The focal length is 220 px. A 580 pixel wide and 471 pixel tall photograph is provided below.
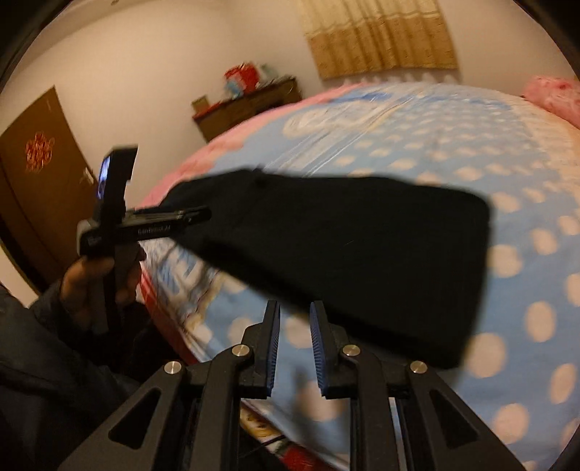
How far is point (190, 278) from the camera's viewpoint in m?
0.256

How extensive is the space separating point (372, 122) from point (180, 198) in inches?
17.31

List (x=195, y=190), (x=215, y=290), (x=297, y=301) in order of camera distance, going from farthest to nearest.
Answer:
1. (x=195, y=190)
2. (x=215, y=290)
3. (x=297, y=301)

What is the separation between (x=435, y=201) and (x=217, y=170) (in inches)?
18.63

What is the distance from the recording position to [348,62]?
1.616 metres

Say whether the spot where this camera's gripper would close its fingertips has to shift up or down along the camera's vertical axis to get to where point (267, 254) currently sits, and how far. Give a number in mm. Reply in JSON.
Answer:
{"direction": "up", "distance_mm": 32}

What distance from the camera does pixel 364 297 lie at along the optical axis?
0.425 feet

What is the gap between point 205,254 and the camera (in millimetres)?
263

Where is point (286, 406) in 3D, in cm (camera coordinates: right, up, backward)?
(-0.4, -10.9, -12.6)

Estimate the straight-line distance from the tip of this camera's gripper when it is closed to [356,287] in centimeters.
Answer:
4.2

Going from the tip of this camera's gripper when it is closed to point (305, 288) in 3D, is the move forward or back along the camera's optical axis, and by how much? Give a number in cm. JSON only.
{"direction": "forward", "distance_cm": 2.3}

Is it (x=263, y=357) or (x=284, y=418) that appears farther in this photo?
(x=284, y=418)

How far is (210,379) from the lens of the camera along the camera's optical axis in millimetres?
59

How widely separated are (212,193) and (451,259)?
1.139ft

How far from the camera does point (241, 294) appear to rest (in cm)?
20.5

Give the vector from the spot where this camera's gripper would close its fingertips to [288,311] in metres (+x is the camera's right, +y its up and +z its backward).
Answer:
(-0.004, -0.014, -0.049)

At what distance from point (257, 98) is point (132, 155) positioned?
7.315 ft

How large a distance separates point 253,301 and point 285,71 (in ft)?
9.736

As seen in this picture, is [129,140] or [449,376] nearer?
[449,376]

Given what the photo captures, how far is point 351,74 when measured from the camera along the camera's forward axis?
5.642ft

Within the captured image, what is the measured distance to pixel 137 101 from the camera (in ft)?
4.678

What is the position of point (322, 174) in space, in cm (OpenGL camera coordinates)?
(4.2, 10.1, -28.8)

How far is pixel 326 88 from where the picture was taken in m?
2.063

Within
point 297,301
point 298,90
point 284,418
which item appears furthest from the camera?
point 298,90

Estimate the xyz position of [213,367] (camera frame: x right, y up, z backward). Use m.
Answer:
(-0.027, -0.040, -0.065)

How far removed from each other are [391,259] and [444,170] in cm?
15.9

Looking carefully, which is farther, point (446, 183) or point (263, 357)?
point (446, 183)
